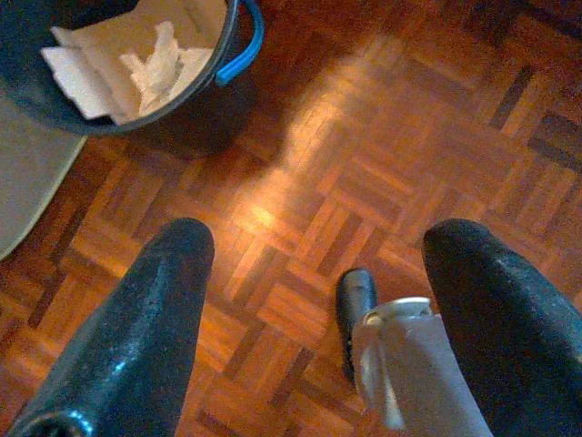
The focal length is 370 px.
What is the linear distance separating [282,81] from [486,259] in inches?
25.38

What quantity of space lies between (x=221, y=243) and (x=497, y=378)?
616mm

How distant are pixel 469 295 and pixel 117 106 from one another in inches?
21.21

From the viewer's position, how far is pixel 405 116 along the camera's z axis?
644 mm

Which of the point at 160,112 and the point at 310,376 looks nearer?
the point at 160,112

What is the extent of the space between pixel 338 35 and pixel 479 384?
693 millimetres

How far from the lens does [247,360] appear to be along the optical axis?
64.4cm

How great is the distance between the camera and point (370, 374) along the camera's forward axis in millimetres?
293

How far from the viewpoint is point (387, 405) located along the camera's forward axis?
26.0 centimetres

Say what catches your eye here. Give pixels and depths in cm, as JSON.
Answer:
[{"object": "parquet floor", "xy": [364, 164], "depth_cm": 64.4}]

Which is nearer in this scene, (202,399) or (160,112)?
(160,112)

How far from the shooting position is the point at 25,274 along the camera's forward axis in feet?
2.311

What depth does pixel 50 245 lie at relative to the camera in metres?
0.702

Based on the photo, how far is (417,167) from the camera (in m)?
0.637

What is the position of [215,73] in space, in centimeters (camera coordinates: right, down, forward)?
(-7.7, -14.9, 37.3)

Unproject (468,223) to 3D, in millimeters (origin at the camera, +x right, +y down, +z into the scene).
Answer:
(44, 1, 91)

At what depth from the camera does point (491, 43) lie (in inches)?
25.14

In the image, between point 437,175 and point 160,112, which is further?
point 437,175
